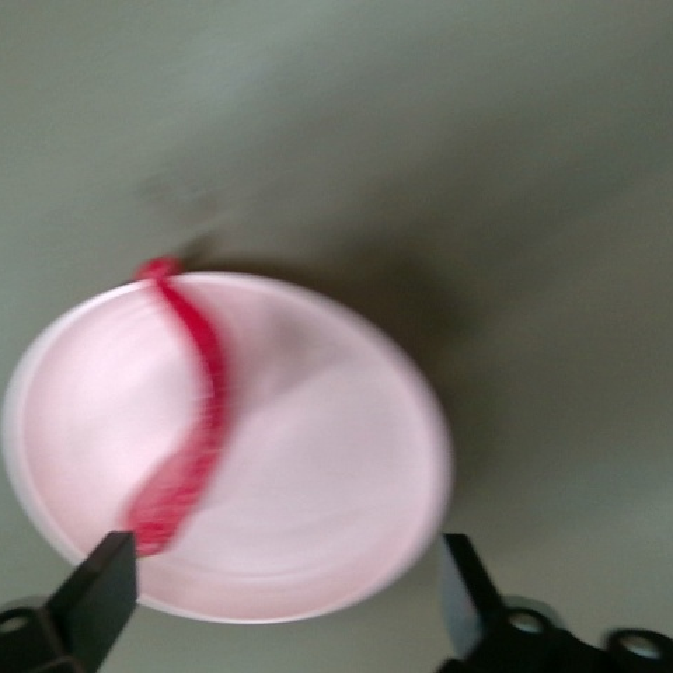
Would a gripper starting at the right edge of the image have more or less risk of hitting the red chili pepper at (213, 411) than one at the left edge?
less
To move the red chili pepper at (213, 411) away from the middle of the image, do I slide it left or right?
left
